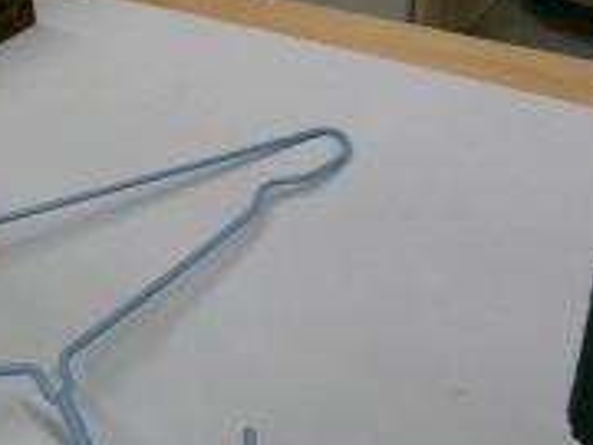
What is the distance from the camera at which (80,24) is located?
528 mm

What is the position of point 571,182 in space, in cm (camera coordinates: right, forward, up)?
(12.8, 36.6, 1.8)

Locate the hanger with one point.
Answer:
(64, 387)

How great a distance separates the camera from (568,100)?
1.471 ft

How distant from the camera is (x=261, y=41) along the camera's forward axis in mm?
494

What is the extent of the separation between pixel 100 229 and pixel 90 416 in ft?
0.364

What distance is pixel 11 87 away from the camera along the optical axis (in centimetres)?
45.4

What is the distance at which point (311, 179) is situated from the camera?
37.0 centimetres

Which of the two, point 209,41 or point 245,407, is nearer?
point 245,407

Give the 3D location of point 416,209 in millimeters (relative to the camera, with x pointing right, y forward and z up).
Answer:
(55, 350, 6)

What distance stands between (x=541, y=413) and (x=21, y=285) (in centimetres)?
21.7

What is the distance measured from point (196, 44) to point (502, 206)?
9.66 inches

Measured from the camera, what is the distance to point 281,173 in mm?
376

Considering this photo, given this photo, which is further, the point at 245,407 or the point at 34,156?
the point at 34,156

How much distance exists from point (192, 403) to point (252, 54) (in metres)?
0.282

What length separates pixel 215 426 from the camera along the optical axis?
25.4cm

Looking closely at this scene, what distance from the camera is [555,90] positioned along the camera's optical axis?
457mm

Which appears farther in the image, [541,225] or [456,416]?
[541,225]
